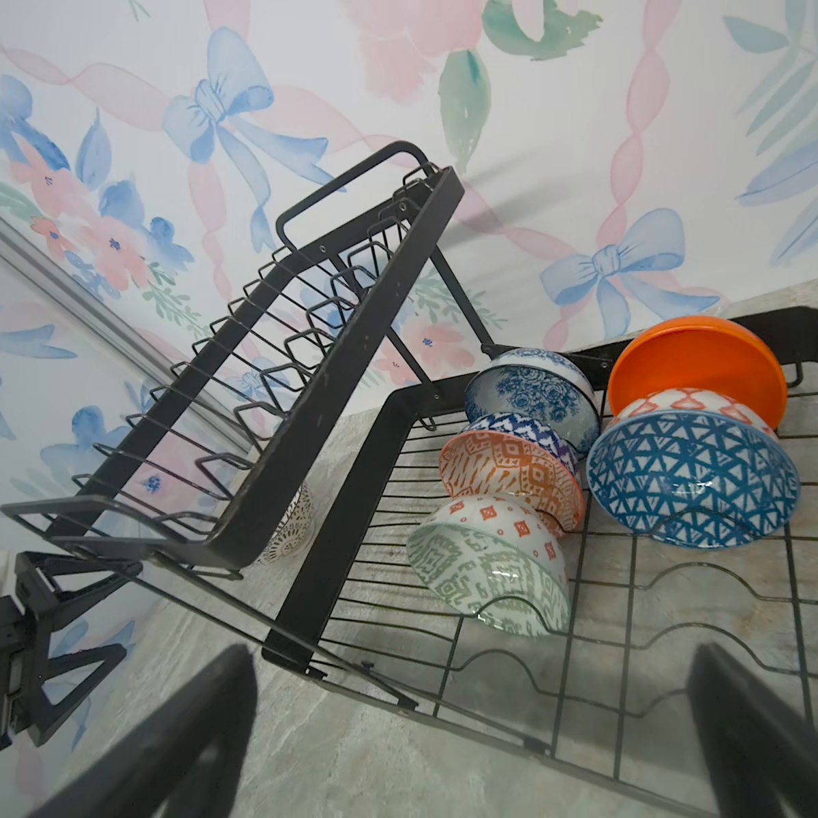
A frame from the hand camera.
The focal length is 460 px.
Prompt: Sweeping your eyes across from the right edge, would the plain orange bowl seen at (x=692, y=362) be seen after or before the midpoint?
(a) before (b) after
Response: a

Prompt: Should the camera swing left or right to carry the plain orange bowl seen at (x=692, y=362) away from the centre of the view?
(a) right (b) left
Response: b

Prompt: To centre the dark blue geometric bowl seen at (x=692, y=478), which direction would be productive to pan, right or left?
(a) left (b) right
Response: b

